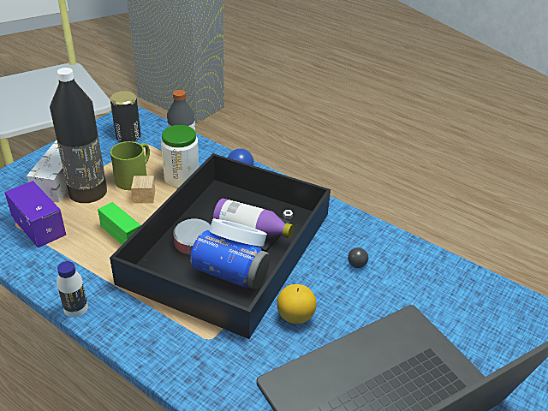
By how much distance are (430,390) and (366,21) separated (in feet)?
11.578

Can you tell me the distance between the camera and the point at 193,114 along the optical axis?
148.1 cm

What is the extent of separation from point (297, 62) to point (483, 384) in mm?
3057

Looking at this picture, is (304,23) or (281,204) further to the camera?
(304,23)

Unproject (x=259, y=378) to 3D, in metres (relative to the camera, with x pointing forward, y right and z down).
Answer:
(1.050, -0.024, 0.296)

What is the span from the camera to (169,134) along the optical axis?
1.413 metres

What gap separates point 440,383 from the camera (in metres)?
1.056

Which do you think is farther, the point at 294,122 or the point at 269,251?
the point at 294,122

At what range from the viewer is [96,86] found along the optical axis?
241.4 centimetres

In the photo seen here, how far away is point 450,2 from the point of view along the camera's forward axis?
4.104 m

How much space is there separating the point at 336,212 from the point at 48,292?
2.119 feet

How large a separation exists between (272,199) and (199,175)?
0.179 m

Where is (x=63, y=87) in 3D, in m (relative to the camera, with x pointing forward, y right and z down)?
(1.256, -0.430, -0.241)

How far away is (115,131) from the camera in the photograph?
5.260 feet

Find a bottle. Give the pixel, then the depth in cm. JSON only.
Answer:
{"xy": [78, 140], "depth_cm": 130.9}

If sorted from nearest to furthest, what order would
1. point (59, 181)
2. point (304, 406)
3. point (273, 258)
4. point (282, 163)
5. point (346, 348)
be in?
point (304, 406)
point (346, 348)
point (273, 258)
point (59, 181)
point (282, 163)

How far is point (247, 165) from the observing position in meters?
1.425

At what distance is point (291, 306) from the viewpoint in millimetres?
1120
